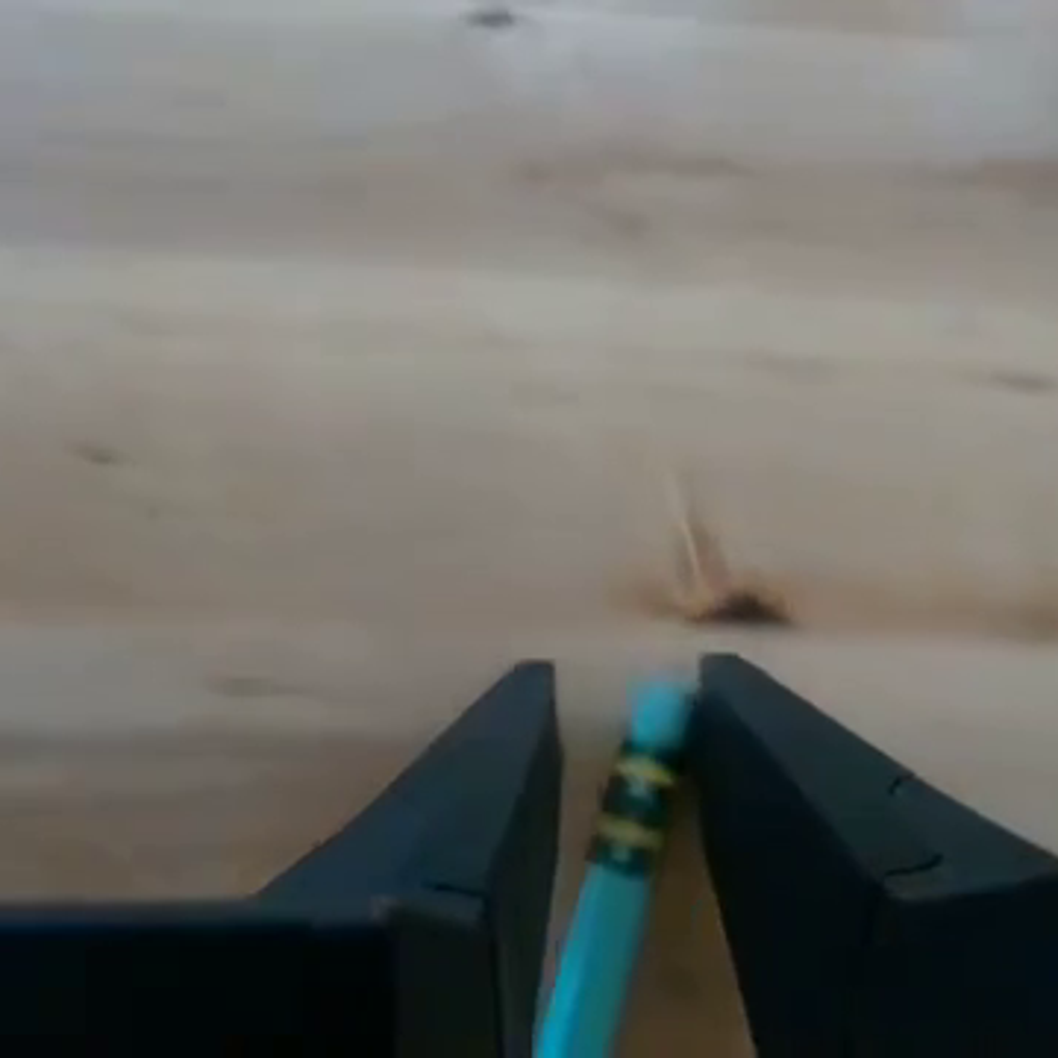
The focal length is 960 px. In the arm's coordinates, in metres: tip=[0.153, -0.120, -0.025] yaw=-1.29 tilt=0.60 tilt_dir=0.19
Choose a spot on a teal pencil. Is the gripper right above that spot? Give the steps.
Teal pencil: at (618, 839)
Going straight down, the gripper lands at: (616, 699)
Error right in the picture ~ 0.000 m
Error up in the picture ~ -0.015 m
Picture right, in the arm's axes = (cos(yaw), sin(yaw)) = (cos(-1.29), sin(-1.29)) = (0.277, -0.961)
Picture up, in the arm's axes = (-sin(yaw), cos(yaw)) = (0.961, 0.277)
Move = error right * picture right + error up * picture up = 0.000 * (0.277, -0.961) + (-0.015) * (0.961, 0.277) = (-0.014, -0.004) m
New position = tip + move = (0.153, -0.120) + (-0.014, -0.004) = (0.139, -0.124) m
Length of the move = sqrt((-0.014)**2 + (-0.004)**2) = 0.015 m
Lined up (within 0.02 m)? 0.015 < 0.02, so yes
